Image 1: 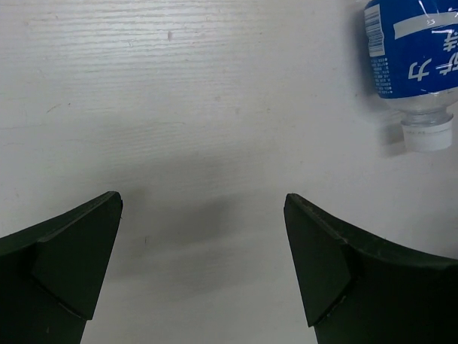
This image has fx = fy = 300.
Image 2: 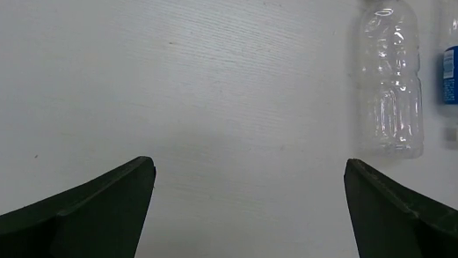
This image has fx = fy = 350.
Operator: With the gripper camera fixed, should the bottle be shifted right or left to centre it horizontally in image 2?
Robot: Left.
